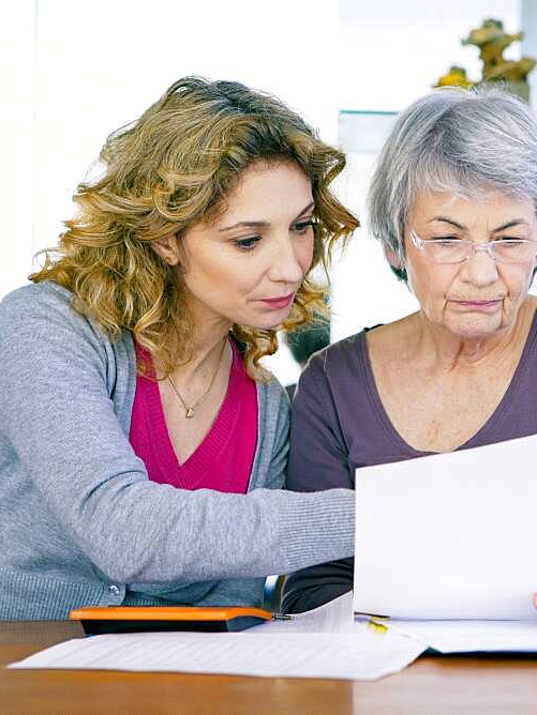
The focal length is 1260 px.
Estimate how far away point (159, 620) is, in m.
1.215
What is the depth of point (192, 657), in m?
1.077
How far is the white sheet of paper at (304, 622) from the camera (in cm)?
130.9
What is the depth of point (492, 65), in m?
3.174
